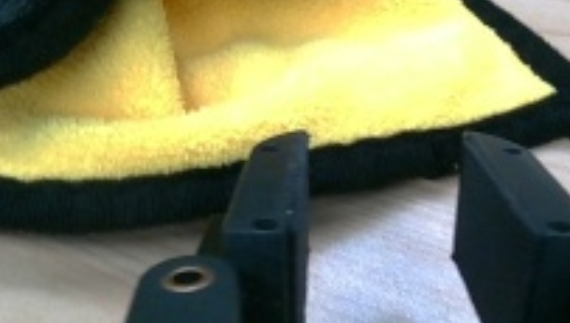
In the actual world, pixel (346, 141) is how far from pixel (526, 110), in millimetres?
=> 48 mm
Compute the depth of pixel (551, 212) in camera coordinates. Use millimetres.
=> 73 mm
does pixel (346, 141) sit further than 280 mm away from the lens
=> no
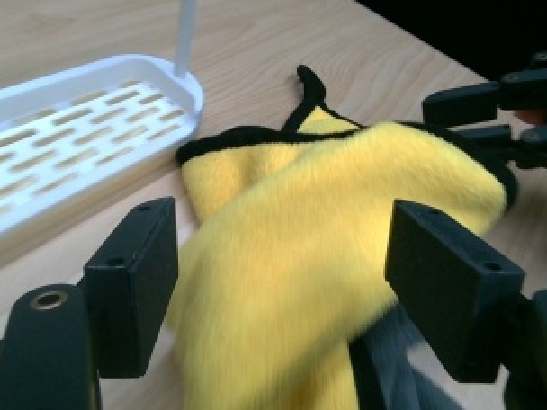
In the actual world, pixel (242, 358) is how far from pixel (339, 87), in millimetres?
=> 243 mm
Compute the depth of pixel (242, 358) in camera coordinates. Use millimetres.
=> 130 mm
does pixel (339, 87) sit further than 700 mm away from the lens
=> no
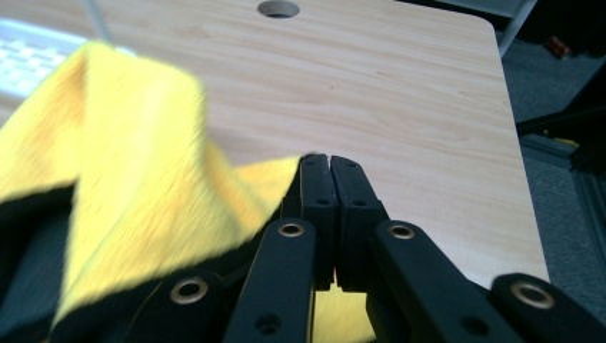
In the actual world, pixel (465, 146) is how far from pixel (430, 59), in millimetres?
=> 122 mm
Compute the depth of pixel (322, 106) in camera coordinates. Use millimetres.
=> 256 mm
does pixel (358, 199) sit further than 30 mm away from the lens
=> yes
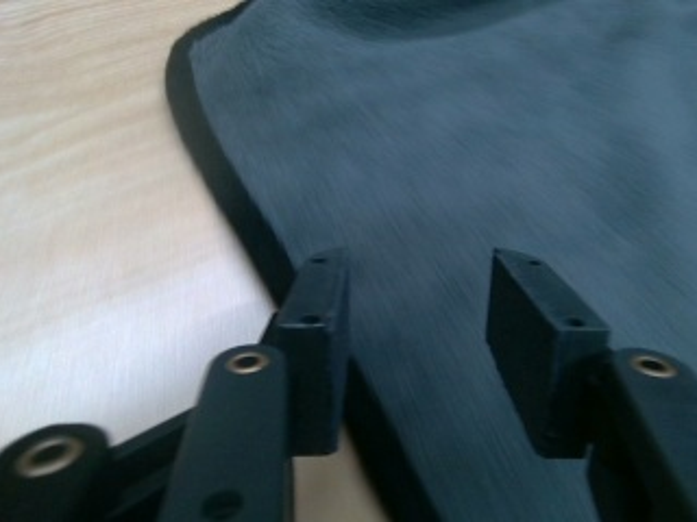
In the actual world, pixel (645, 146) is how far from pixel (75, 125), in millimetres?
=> 203 mm
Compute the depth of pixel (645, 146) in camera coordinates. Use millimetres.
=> 176 mm
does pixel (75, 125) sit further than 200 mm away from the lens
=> no
